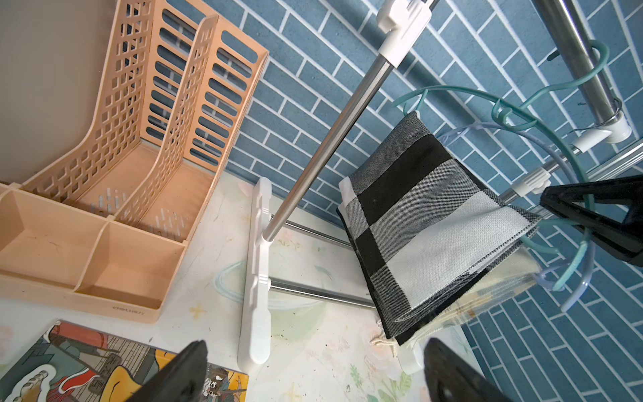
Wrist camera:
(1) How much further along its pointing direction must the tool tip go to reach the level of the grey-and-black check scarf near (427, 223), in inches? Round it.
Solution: approx. 10 in
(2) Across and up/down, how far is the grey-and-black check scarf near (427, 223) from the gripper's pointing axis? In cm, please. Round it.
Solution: right by 18 cm and down by 9 cm
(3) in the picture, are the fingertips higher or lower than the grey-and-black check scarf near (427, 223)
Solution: lower
